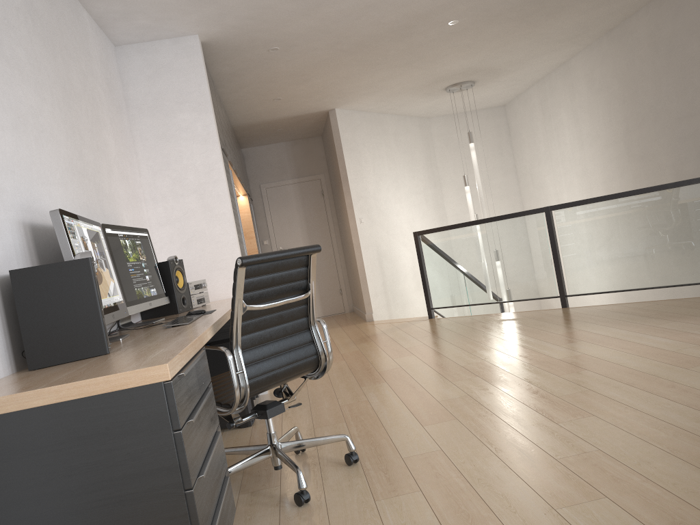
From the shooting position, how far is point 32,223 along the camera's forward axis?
2.33 metres

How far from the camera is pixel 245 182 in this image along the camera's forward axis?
7.76m

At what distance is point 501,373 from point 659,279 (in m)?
2.42

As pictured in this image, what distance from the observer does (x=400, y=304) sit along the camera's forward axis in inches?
319

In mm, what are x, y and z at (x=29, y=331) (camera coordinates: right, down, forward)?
(-1020, 218, 1927)

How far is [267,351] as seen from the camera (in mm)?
2494

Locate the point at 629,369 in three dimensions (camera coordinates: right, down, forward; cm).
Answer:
(156, 60, 338)

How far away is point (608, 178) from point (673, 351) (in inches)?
149

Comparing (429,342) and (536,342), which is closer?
(536,342)

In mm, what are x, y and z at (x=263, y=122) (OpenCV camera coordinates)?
(-1079, -1752, 7561)

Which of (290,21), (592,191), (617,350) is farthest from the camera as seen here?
(592,191)

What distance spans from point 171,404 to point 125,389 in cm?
12

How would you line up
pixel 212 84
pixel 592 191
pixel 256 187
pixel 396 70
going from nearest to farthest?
1. pixel 212 84
2. pixel 396 70
3. pixel 592 191
4. pixel 256 187

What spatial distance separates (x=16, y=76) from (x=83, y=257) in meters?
0.94

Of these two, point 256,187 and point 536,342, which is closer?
point 536,342

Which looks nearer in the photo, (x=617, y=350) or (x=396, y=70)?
(x=617, y=350)

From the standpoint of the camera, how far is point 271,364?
2.49 metres

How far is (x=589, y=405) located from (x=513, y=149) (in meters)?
7.08

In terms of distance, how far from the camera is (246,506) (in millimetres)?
2444

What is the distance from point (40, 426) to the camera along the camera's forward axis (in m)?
1.47

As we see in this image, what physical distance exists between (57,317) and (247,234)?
19.3ft

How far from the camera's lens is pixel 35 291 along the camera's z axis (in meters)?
1.94

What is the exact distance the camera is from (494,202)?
9.42 m
